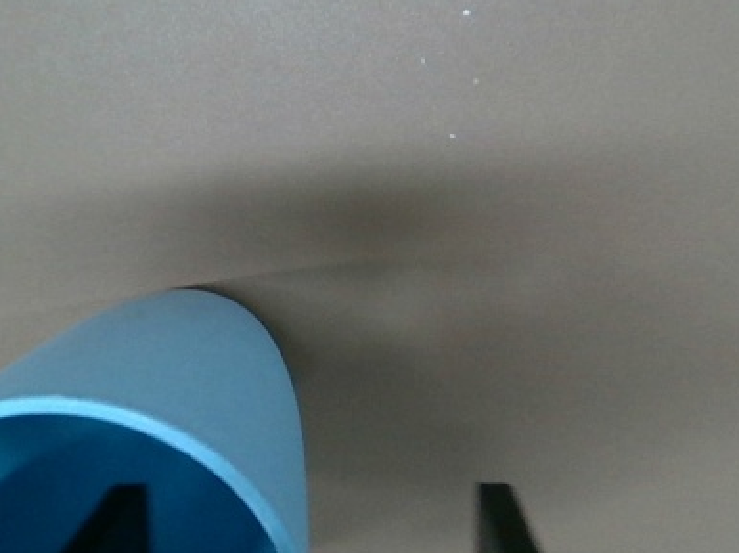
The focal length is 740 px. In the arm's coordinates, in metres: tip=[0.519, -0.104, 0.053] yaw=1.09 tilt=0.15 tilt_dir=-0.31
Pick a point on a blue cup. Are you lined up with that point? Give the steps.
Blue cup: at (167, 397)
Going straight down, the gripper lands at: (311, 514)
Error right in the picture ≈ -0.021 m
Error up in the picture ≈ 0.043 m
Picture right, in the arm's axes = (cos(yaw), sin(yaw)) = (cos(1.09), sin(1.09)) = (0.462, 0.887)
Picture up, in the arm's axes = (-sin(yaw), cos(yaw)) = (-0.887, 0.462)
Move = error right · picture right + error up · picture up = -0.021 · (0.462, 0.887) + 0.043 · (-0.887, 0.462) = (-0.048, 0.001) m
Goal = tip + move = (0.519, -0.104) + (-0.048, 0.001) = (0.471, -0.103) m
Distance to move = √((-0.048)² + 0.001²) = 0.048 m
Lined up (within 0.02 m)? 0.048 ≥ 0.02, so no
